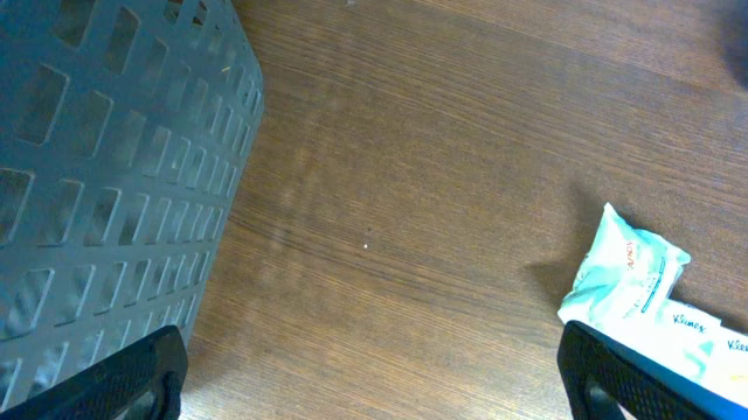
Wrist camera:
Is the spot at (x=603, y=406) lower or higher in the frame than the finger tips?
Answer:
lower
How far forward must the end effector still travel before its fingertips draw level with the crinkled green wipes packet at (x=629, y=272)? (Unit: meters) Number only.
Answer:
0.18
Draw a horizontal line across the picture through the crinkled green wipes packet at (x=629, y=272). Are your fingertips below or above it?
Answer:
below
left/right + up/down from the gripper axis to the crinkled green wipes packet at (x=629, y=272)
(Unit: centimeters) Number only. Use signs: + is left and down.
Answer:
-21, 11
